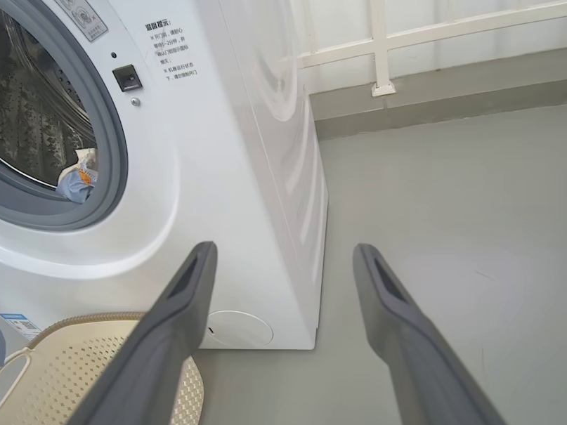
From the camera's point of view, which is nearer: the spot at column 124, row 44 or the spot at column 117, row 210? The spot at column 124, row 44
From the camera's point of view, which is nearer: the spot at column 246, row 105 or the spot at column 385, row 419? The spot at column 246, row 105
Is the spot at column 33, row 165 more distant from the camera than 0.26 m? Yes or no? Yes
Estimate how far the spot at column 117, row 210 lies from the spot at column 33, row 165 in the physical scene. In meters, please. Around 0.201 m
How far from the camera would you say the spot at column 252, row 373 is? In meters, please. Around 0.533 m
What's the depth of the spot at column 218, row 343 in this frame? In meters, please. Around 0.532 m
In three-dimensional space, how far apart are the spot at column 124, row 44 and the spot at column 385, row 419? In meters, please. Around 0.504 m
How far apart are the spot at column 218, row 343 and the spot at column 252, row 373 in real space, point to point? In meters, please. Around 0.070 m
